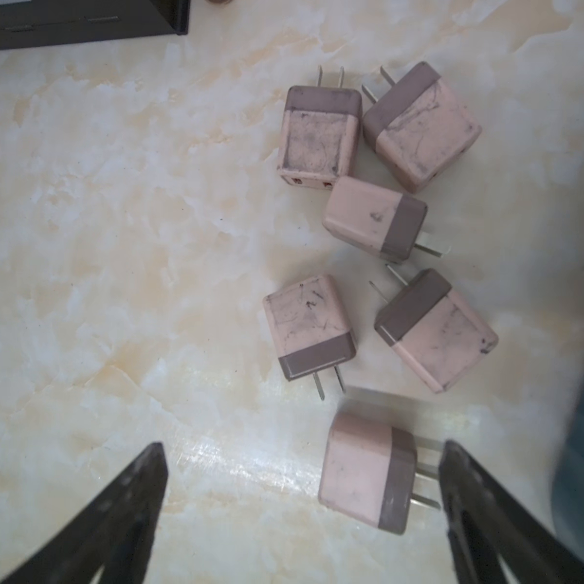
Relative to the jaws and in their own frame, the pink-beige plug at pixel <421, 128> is 2 inches to the right, 3 inches up and 5 inches forward.
